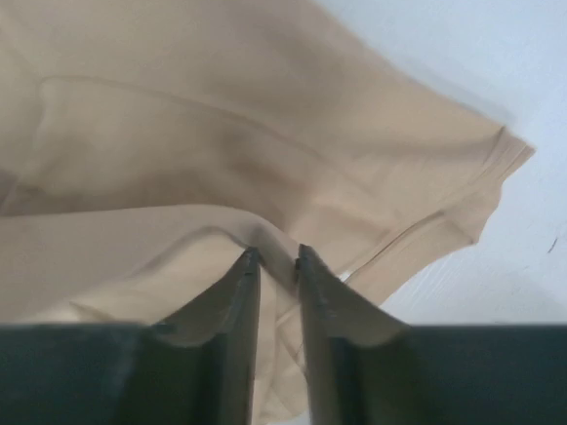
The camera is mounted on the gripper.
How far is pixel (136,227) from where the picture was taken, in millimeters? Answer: Estimated at 222 mm.
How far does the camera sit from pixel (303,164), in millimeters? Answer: Roughly 223 mm.
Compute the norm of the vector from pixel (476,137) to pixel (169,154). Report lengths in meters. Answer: It comes to 0.188 m.
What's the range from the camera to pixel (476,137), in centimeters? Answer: About 23.4 cm from the camera.
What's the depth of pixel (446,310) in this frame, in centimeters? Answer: Depth: 28.7 cm.
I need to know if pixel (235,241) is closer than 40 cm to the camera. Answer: Yes
